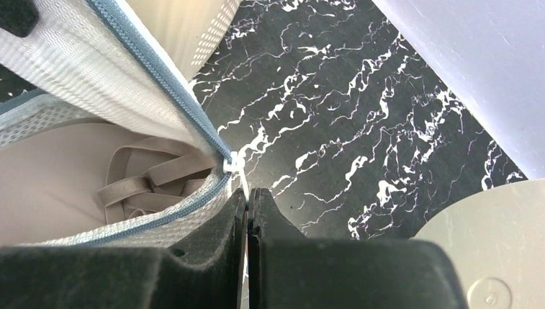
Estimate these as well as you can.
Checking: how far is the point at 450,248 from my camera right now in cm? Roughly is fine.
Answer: Approximately 31 centimetres
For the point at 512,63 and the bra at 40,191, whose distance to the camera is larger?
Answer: The point at 512,63
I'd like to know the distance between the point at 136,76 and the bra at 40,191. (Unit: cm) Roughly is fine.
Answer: Approximately 16 centimetres
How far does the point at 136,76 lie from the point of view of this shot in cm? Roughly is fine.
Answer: Approximately 11 centimetres
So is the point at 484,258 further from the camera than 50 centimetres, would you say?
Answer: No
